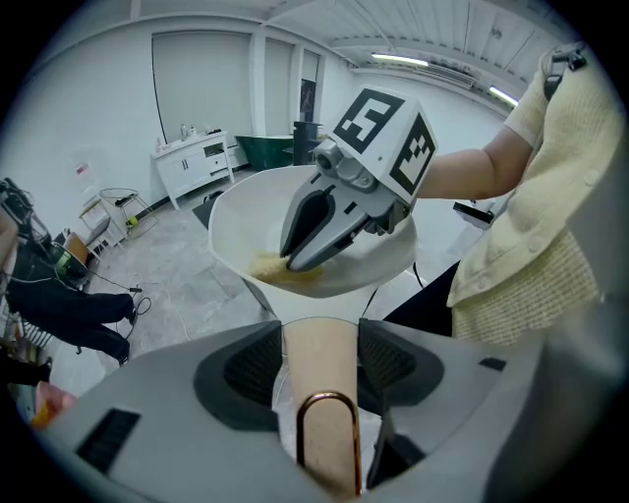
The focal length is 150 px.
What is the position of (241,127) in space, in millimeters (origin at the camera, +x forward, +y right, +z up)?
(2109, -1427, 2267)

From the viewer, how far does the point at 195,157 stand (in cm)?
145.6

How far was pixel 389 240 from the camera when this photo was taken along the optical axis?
0.222m

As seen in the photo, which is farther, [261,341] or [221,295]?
[221,295]

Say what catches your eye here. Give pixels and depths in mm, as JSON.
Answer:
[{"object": "sponge", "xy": [267, 267], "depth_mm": 158}, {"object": "bowl", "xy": [242, 212], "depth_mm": 241}]

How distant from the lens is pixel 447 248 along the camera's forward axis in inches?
54.04

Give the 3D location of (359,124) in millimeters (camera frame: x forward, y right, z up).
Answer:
(96, 33, 100)

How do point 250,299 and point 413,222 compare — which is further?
point 250,299

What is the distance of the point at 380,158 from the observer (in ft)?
0.289

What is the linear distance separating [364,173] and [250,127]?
11.186 ft

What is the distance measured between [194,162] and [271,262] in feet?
7.859

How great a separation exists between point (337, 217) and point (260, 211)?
194mm

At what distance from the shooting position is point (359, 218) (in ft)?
0.417

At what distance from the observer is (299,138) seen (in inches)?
17.53

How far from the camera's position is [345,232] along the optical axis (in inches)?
5.24

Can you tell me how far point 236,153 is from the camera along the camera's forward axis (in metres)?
2.217

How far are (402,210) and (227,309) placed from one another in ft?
3.747

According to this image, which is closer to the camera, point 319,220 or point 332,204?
point 332,204
